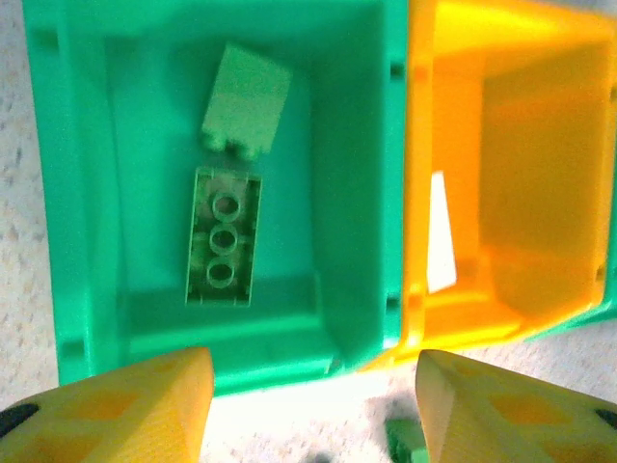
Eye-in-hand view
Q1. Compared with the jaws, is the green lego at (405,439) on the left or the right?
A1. right

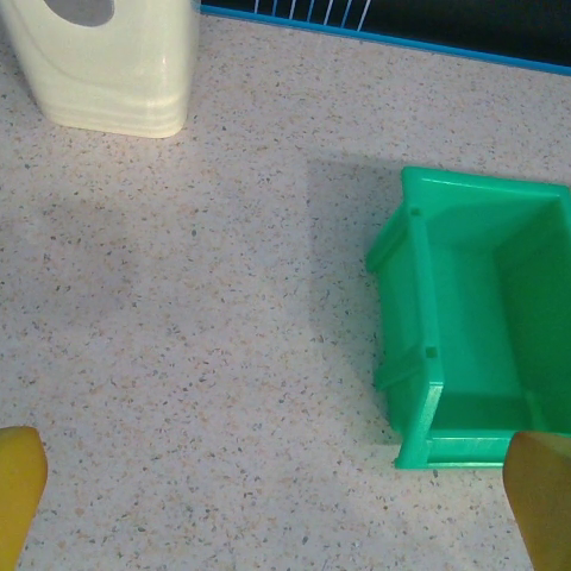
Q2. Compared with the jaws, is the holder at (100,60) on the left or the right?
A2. left

